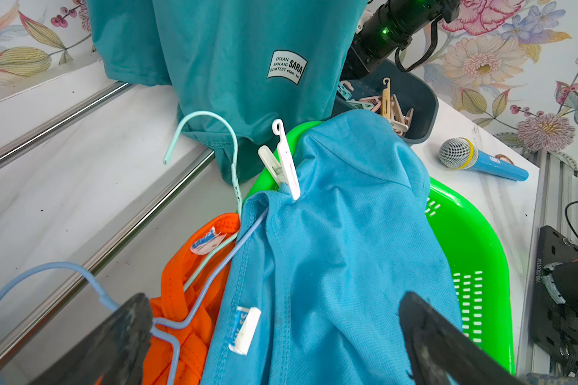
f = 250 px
With respect to the fingertips, the orange garment @ (173, 304) shows up on the left side of the frame.
the on-screen vertical direction for getting the white clothespin to the orange garment @ (173, 304) is down
Pushing the white clothespin to the orange garment @ (173, 304) moves it, in depth from the camera, closer
Measured against the white clothespin, the orange garment @ (173, 304) falls to the left in the image.
